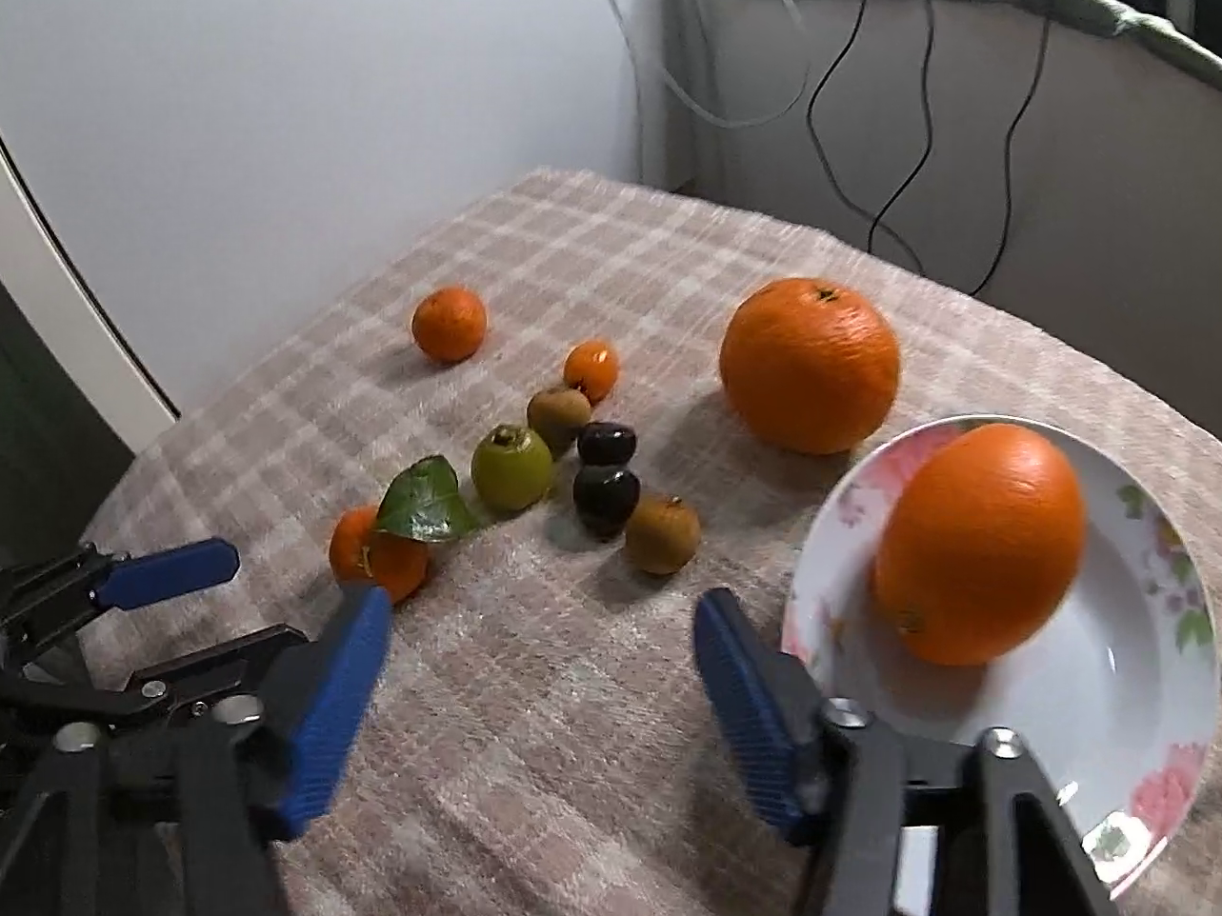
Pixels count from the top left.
**Which is more likely to get stuck when fed through a small hole, the orange at 809,366 or the small brown fruit at 661,528?
A: the small brown fruit
B: the orange**
B: the orange

**If the photo is rotated 90 degrees clockwise, which ends up farther left: the small brown fruit at 661,528 or the orange at 809,366?
A: the small brown fruit
B: the orange**
A: the small brown fruit

